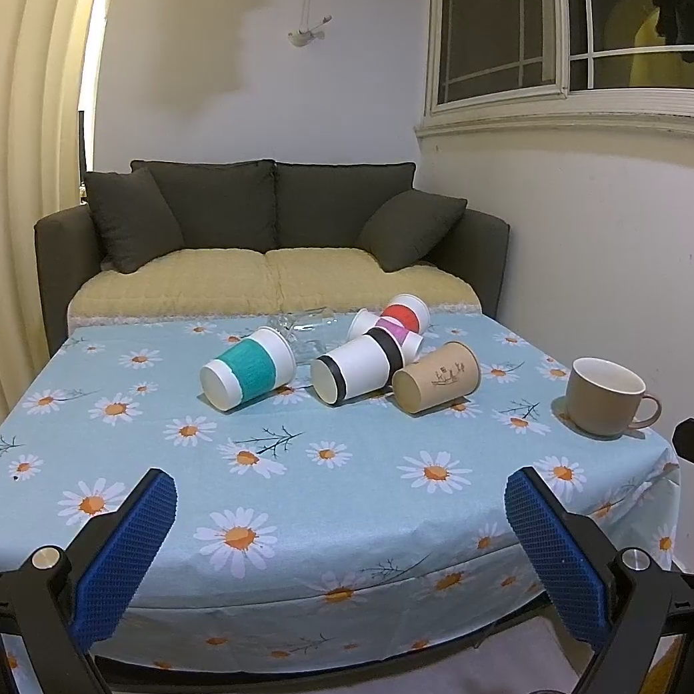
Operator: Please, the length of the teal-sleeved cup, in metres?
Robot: around 0.112 meters
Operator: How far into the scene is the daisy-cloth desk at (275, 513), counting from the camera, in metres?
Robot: 0.309 meters, roughly.
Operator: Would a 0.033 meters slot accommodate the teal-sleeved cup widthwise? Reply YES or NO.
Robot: NO
